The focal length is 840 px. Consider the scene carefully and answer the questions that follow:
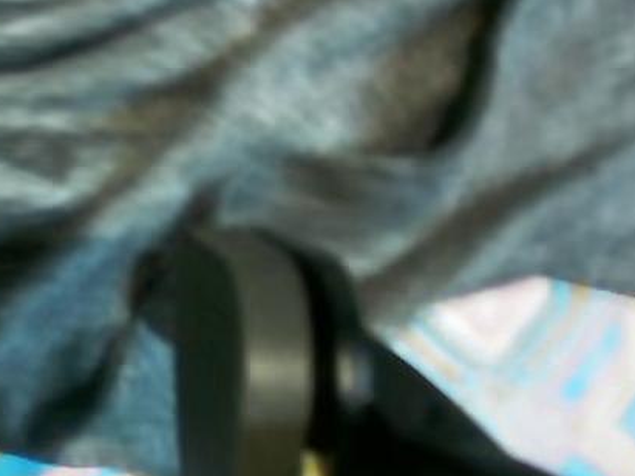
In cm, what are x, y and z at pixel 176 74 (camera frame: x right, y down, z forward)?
(-2.8, -3.3, 17.2)

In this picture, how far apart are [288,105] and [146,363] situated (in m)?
0.060

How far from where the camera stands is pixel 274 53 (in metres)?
0.176

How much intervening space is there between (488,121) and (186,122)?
61mm

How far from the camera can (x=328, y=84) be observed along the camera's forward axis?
182mm

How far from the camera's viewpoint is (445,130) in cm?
18.9

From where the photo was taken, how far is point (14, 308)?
0.545ft

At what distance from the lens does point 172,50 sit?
17.1 centimetres

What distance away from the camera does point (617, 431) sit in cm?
21.8

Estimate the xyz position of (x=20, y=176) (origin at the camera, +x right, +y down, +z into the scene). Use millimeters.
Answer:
(-59, -13, 164)

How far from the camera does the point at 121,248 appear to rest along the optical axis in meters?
0.170

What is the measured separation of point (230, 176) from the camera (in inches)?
7.00

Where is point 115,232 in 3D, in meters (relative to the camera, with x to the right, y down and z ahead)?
(-0.041, -0.002, 0.169)

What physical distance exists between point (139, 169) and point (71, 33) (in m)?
0.030

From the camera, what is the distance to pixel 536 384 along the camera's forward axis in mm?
213
